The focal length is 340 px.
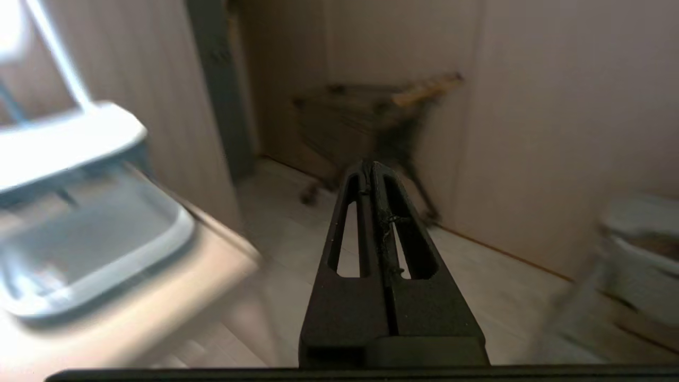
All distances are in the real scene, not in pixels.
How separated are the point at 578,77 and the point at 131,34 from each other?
148.0 centimetres

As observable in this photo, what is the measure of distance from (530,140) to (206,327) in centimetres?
137.1

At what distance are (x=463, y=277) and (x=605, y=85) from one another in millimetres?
967

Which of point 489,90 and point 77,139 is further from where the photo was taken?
point 489,90

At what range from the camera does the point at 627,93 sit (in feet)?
3.686

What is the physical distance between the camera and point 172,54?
3.692ft

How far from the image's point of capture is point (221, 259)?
30.21 inches

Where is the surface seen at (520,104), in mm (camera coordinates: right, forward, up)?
(725, 1361, 349)

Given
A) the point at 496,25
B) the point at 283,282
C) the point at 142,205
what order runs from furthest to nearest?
the point at 283,282, the point at 496,25, the point at 142,205

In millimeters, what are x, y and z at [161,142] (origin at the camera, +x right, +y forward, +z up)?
(-611, 1172, 169)

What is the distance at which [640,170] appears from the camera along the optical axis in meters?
1.204

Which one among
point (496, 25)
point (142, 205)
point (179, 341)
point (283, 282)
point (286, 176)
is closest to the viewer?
point (179, 341)

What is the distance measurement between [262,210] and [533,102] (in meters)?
1.672

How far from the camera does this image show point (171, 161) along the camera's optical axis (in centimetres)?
121.9

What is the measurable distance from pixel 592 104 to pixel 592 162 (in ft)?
0.748

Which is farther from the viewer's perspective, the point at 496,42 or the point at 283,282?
the point at 283,282

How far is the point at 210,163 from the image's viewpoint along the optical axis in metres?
1.339

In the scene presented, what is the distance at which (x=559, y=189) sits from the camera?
142.2 cm

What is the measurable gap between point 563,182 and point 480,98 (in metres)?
0.485

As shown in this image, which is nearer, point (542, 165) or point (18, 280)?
point (18, 280)

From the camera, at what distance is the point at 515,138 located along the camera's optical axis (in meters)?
1.436

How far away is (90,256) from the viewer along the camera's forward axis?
75.2 cm

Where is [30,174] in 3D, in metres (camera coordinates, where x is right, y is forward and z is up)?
(-0.560, 0.615, 0.032)
